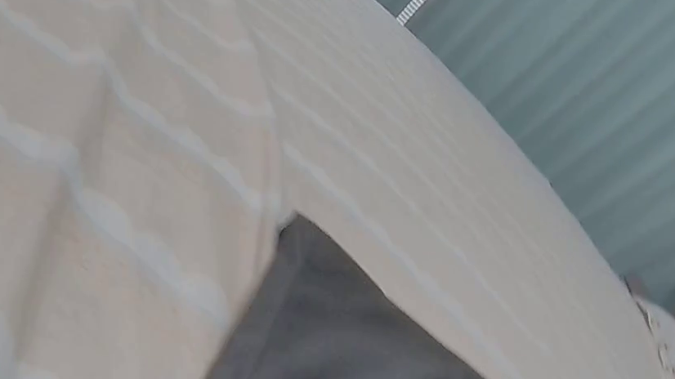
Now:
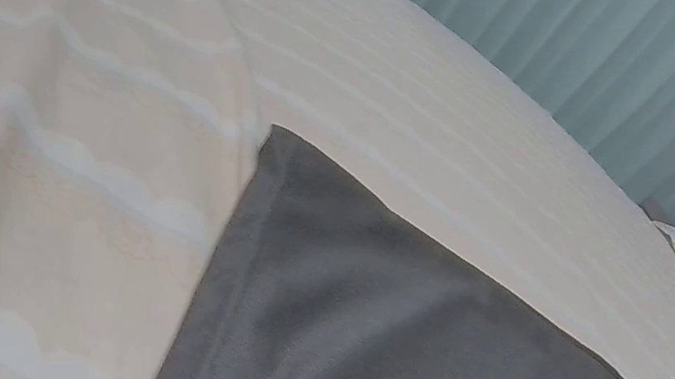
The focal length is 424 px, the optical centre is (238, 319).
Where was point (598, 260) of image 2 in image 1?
[573, 343]
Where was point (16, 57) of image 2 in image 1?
[65, 103]
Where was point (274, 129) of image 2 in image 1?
[297, 216]
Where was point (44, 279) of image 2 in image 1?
[81, 346]
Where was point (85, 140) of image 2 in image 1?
[124, 204]
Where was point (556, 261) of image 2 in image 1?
[532, 345]
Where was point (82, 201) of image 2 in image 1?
[118, 270]
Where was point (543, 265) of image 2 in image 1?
[518, 349]
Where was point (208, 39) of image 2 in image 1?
[244, 99]
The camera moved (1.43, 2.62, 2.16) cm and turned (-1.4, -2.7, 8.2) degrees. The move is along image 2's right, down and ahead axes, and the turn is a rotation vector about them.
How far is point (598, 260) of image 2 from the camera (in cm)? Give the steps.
In image 1: (573, 343)
Lens distortion: too large to triangulate
Depth by eye ≈ 39.9 cm
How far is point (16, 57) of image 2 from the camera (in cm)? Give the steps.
In image 1: (65, 103)
Lens distortion: too large to triangulate
Depth by eye ≈ 17.3 cm
